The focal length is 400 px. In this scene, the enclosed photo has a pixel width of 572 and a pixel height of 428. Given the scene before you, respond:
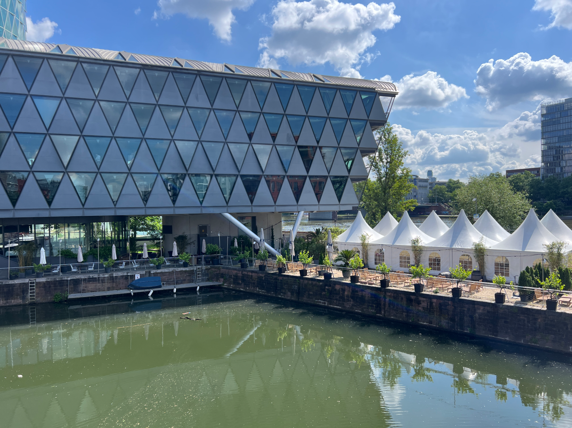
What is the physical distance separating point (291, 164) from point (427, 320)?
18.5 metres

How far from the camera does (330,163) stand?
117ft

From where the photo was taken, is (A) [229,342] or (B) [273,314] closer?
(A) [229,342]

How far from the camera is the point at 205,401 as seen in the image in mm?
13367

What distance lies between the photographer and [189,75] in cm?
3150

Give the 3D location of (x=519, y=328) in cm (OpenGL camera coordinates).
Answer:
(996, -492, -1703)

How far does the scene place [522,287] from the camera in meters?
17.5

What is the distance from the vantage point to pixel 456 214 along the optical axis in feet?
184

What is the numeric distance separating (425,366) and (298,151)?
876 inches

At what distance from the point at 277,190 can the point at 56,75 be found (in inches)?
722

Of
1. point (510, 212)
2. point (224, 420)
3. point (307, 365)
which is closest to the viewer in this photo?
point (224, 420)

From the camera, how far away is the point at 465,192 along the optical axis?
171 ft

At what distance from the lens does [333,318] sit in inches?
907

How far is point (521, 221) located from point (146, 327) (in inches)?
1787

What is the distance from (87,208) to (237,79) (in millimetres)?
15371

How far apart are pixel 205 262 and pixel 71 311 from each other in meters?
10.5

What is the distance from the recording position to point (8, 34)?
4756cm

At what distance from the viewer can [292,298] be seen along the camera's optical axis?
88.5 ft

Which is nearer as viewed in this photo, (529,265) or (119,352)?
(119,352)

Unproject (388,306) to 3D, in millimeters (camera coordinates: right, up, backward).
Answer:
(5624, -5074, -21891)

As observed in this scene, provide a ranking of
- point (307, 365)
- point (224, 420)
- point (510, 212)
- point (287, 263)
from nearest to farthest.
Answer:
point (224, 420) < point (307, 365) < point (287, 263) < point (510, 212)

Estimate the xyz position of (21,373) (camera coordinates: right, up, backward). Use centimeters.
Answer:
(-1066, -645, -1605)

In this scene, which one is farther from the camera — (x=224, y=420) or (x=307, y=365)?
(x=307, y=365)
